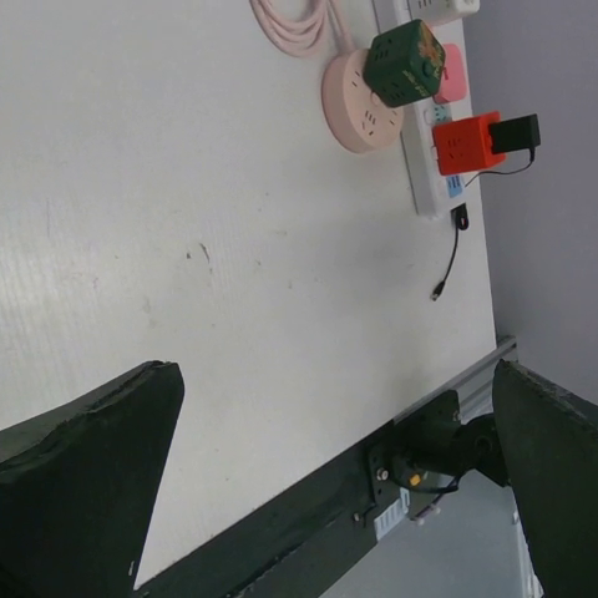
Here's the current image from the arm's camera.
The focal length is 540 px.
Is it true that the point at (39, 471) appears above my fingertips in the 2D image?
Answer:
no
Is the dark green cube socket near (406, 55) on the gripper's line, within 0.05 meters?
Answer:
no
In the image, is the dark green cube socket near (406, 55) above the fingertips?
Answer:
yes
